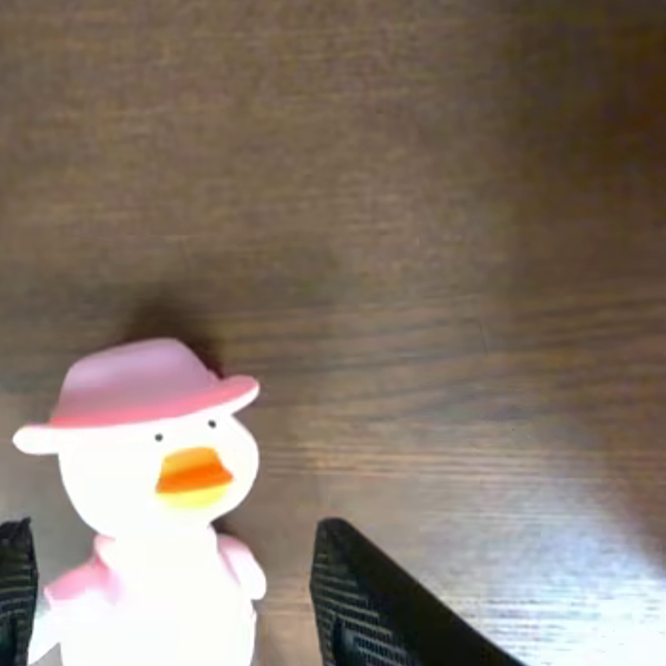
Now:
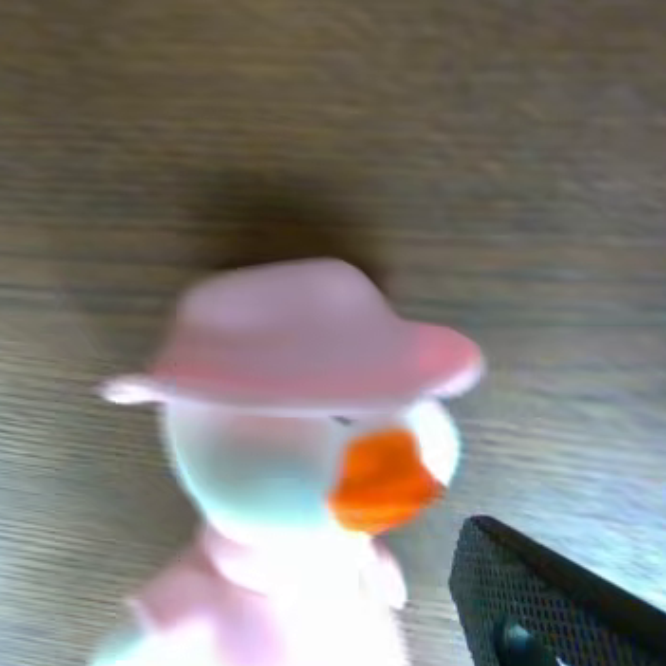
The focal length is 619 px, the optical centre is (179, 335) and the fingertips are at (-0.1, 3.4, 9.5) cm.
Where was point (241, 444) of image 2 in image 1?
[98, 465]
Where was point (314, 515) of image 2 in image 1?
[150, 504]
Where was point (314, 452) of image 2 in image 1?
[145, 463]
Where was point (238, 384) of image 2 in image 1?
[94, 425]
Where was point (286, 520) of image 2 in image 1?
[135, 512]
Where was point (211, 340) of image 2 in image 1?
[80, 396]
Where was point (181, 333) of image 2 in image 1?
[63, 395]
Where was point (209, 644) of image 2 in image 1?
[99, 611]
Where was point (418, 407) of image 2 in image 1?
[217, 428]
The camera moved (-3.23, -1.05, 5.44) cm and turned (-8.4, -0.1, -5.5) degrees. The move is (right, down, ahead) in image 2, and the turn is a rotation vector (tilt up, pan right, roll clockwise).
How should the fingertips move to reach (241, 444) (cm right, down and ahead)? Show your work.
Same point in image 1: (98, 465)
Lens distortion: small
Corrected for the turn = (98, 465) rotated by (8.4, 0.1, 5.5) degrees = (93, 364)
Disparity in x = 93 − 241 = -148 px
Pixels from centre = 93 − 179 = -86 px
Depth = (focal length × move right − pixels from centre × move ahead) / disparity = (619 × (-3.23) − (-86) × 5.44) / (-148) = (-1999.37 − (-467.84)) / (-148) = -1531.53 / (-148) = 10.3 cm
Right of the camera = (x − centre x) × depth / focal length = (241 − 179) × 10.3 / 619 = 1.0 cm
Down from the camera = (y − centre y) × depth / focal length = (444 − 335) × 10.3 / 619 = 1.8 cm
Offset = (right, down, depth) − fingertips = (1.0, 1.8, 10.3) − (-0.1, 3.4, 9.5) = (1.1, -1.6, 0.8) cm
Between the fingers? maybe
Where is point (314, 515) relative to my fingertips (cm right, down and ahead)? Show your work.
Same point in image 1: (150, 504)
Lens distortion: small
Corrected for the turn = (150, 504) rotated by (8.4, 0.1, 5.5) degrees = (141, 406)
Disparity in x = 141 − 314 = -173 px
Pixels from centre = 141 − 179 = -38 px
Depth = (focal length × move right − pixels from centre × move ahead) / disparity = (619 × (-3.23) − (-38) × 5.44) / (-173) = (-1999.37 − (-206.72)) / (-173) = -1792.65 / (-173) = 10.4 cm
Right of the camera = (x − centre x) × depth / focal length = (314 − 179) × 10.4 / 619 = 2.3 cm
Down from the camera = (y − centre y) × depth / focal length = (515 − 335) × 10.4 / 619 = 3.0 cm
Offset = (right, down, depth) − fingertips = (2.3, 3.0, 10.4) − (-0.1, 3.4, 9.5) = (2.4, -0.4, 0.9) cm
Between the fingers? maybe
